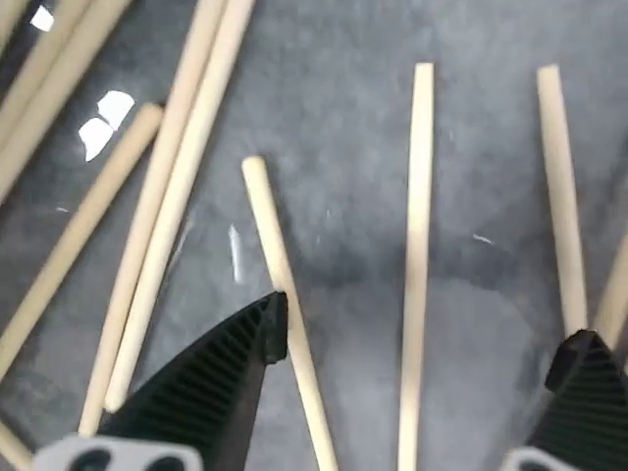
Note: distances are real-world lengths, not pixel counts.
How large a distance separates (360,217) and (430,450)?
83mm

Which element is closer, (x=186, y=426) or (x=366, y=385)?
(x=186, y=426)

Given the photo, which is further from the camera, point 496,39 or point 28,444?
point 28,444

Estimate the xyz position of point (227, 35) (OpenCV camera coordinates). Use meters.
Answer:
(-0.020, -0.043, 0.095)

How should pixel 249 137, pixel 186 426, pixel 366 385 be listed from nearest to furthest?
1. pixel 186 426
2. pixel 249 137
3. pixel 366 385

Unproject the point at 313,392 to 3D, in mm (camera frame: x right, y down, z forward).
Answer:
(-3, 48, 135)

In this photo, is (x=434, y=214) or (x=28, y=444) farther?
(x=28, y=444)

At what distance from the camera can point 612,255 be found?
0.120 m

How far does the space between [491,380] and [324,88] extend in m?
0.098

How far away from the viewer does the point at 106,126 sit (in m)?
0.109

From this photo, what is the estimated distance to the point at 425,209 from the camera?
116 mm

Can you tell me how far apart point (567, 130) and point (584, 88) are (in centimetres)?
1.0

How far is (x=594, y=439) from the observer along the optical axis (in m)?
0.076

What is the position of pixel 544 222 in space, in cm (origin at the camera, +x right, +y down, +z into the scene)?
(5.9, -0.4, 11.8)

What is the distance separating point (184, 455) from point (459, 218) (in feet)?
0.276

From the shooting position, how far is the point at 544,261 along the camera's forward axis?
0.121m

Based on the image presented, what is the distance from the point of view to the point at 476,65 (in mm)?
104

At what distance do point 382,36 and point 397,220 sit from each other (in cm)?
4.5

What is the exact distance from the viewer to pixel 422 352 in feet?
0.430

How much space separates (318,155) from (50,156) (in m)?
0.068

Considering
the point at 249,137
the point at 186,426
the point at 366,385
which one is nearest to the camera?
the point at 186,426

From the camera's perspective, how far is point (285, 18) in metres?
0.099

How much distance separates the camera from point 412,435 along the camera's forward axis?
142mm
